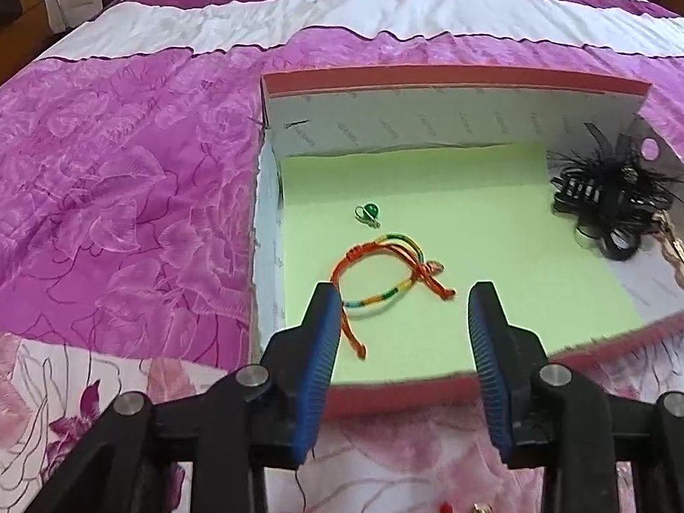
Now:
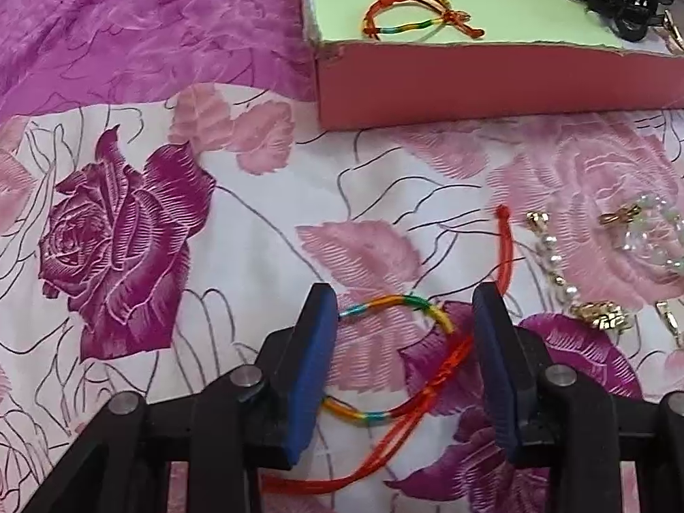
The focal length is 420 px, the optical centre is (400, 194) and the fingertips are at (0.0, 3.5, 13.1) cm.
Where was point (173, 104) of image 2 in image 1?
[146, 370]
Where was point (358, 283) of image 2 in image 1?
out of view
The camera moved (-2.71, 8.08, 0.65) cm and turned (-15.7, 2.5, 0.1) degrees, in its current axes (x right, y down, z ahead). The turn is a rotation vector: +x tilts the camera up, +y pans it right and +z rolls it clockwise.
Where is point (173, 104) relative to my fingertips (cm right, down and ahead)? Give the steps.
In image 1: (146, 370)
Lens distortion: too large to triangulate
Estimated depth ≈ 17.0 cm
Right of the camera ≈ -10.5 cm
Down from the camera ≈ -4.1 cm
From the fingertips = (right, down, depth) - fingertips = (-10.5, -4.1, 17.0) - (0.0, 3.5, 13.1) = (-10.5, -7.6, 3.9) cm
Would closing now pinch that exact spot? no
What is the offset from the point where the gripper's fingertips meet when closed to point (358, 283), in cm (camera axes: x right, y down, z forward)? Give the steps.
In image 1: out of view, so can't triangulate
Estimated depth ≈ 13.7 cm
Right of the camera = (x - centre x) × depth / focal length = (358 - 400) × 13.7 / 420 = -1.4 cm
Down from the camera = (y - centre y) × depth / focal length = (283 - 194) × 13.7 / 420 = 2.9 cm
From the fingertips = (right, down, depth) - fingertips = (-1.4, 2.9, 13.7) - (0.0, 3.5, 13.1) = (-1.4, -0.6, 0.6) cm
Would closing now pinch that exact spot? maybe
